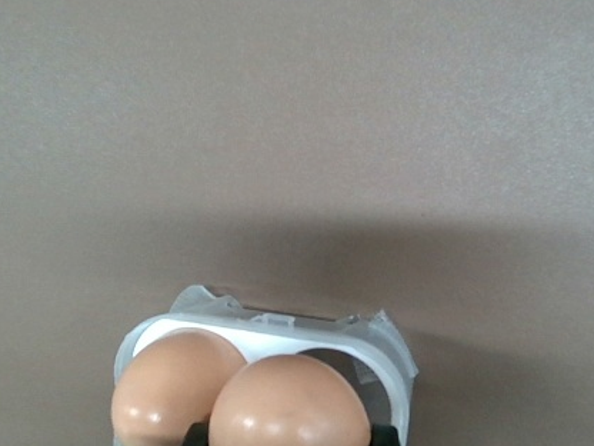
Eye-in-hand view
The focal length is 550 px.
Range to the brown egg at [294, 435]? ~12.7 centimeters.
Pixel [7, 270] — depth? ~24.9 centimeters.
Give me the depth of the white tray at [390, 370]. ~17.0 centimeters.
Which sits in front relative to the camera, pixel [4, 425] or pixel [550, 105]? Pixel [550, 105].
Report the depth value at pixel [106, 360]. ~23.7 centimeters.
